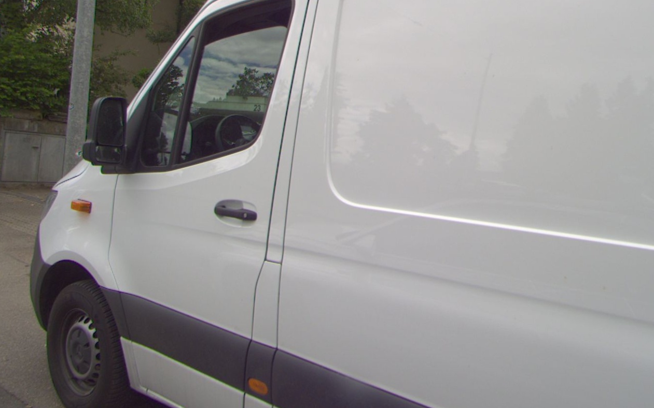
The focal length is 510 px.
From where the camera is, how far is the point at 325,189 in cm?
185

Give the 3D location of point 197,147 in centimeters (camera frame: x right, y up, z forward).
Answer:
(-54, 24, 226)

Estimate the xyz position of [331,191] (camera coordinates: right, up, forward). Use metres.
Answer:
(0.02, 0.04, 1.67)

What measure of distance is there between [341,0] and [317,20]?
0.38ft

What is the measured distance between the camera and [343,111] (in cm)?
171

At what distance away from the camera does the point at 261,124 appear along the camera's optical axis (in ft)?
6.92

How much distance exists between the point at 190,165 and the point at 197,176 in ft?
0.30

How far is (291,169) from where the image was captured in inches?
75.1

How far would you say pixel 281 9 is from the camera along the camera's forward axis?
221 cm

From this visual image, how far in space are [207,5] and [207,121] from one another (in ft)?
1.63

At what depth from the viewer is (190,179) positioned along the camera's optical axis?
2300 millimetres

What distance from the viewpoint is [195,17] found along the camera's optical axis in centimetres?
237

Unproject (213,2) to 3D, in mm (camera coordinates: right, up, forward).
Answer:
(-490, 852, 2289)

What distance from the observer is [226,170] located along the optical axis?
7.11 ft

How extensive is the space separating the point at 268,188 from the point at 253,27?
0.93 m

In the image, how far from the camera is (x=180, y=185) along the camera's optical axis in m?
2.34

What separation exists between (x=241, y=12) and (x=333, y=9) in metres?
0.54

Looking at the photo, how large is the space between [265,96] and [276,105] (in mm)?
66
